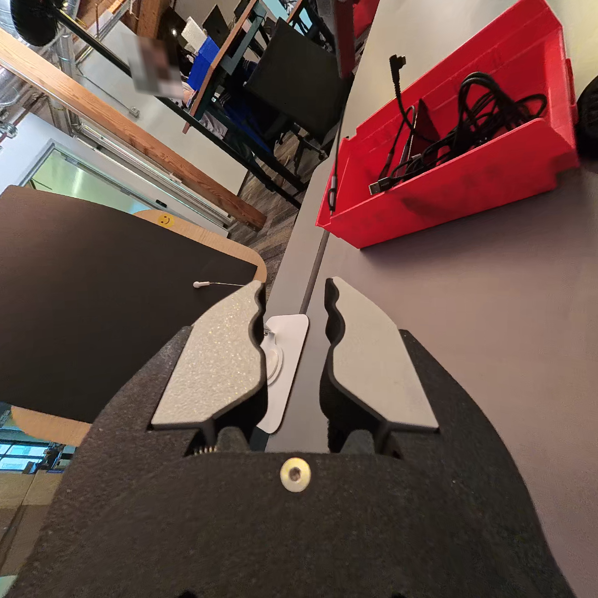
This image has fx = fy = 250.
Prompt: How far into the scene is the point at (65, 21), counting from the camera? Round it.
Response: 130 centimetres

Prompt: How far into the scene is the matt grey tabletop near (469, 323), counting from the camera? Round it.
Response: 28 centimetres

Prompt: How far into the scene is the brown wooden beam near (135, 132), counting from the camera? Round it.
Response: 242 centimetres

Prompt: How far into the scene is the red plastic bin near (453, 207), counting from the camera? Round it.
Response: 32 centimetres

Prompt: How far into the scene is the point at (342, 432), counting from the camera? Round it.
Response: 33 centimetres

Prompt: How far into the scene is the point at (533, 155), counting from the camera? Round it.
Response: 24 centimetres

